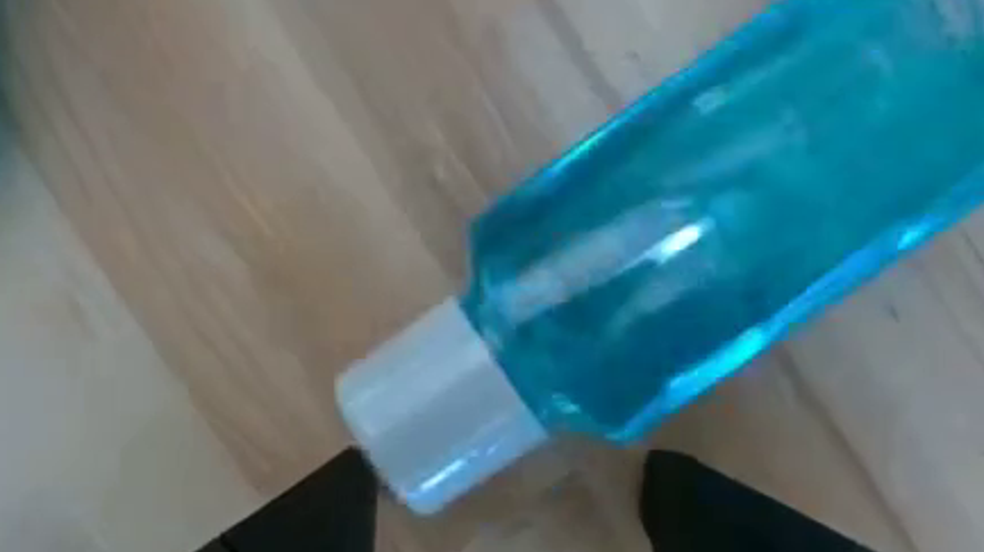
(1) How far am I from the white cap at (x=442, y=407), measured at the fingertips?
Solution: 0.026 meters
